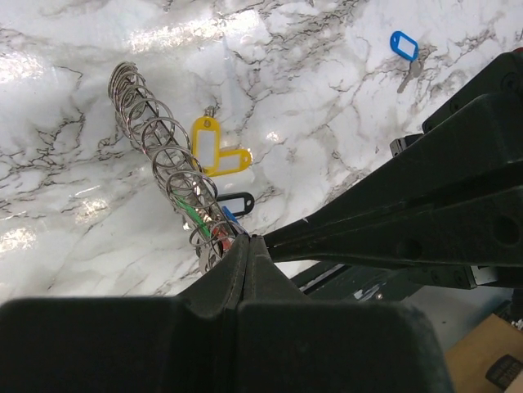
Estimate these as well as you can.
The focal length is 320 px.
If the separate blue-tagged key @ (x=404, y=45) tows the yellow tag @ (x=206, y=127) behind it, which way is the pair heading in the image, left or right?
right

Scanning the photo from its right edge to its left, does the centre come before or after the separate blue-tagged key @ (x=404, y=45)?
after

